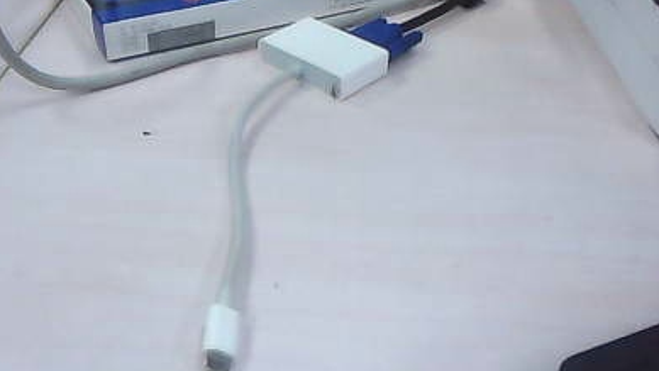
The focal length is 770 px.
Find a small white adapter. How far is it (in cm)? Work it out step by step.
Location: (326, 55)
Edge pixels: (272, 33), (374, 79)
Apparent span = sqrt((374 - 272)**2 + (79 - 33)**2) = 112 px
Real span ~ 6.2 cm
Depth = focal length * real span / apparent span = 770 * 6.2 / 112 = 42.6 cm
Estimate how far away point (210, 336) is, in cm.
25.5
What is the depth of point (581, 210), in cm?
32.2
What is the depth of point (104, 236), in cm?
30.7
